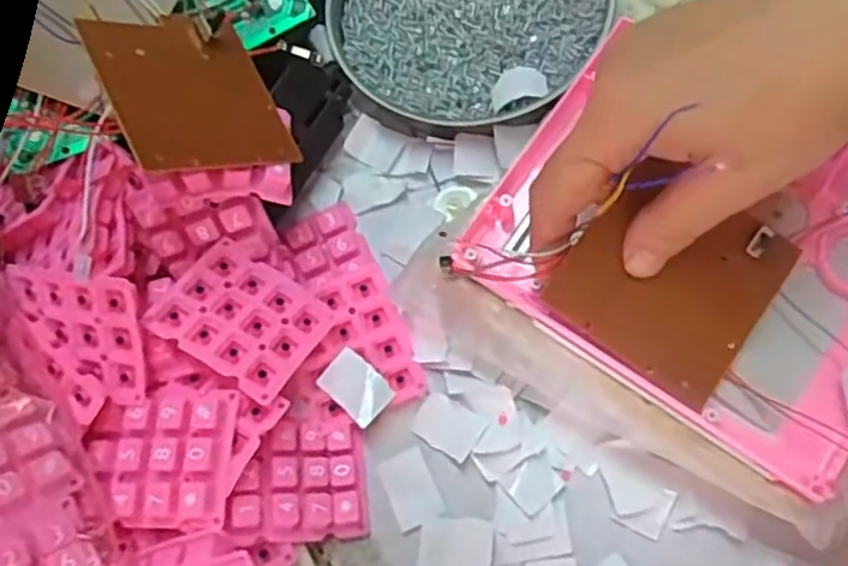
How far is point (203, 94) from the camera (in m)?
0.30
